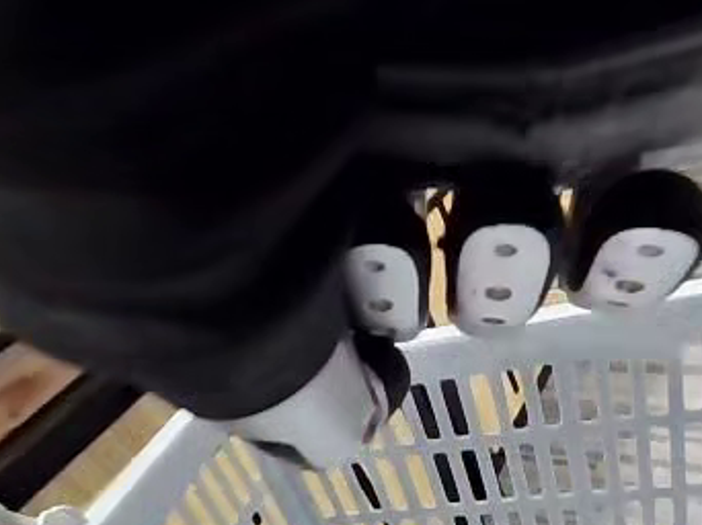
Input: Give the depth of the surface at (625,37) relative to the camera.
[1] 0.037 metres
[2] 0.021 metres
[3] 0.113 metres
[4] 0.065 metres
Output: 4
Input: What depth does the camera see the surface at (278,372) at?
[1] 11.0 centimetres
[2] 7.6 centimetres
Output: 2
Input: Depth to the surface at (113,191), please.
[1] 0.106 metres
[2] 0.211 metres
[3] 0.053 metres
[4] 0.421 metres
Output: 3
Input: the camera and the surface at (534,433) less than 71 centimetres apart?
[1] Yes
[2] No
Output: 1
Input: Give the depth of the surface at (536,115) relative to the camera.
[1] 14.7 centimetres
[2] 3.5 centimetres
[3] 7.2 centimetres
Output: 3
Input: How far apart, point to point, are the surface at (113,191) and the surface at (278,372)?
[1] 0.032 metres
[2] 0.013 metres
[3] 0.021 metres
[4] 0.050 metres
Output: 1
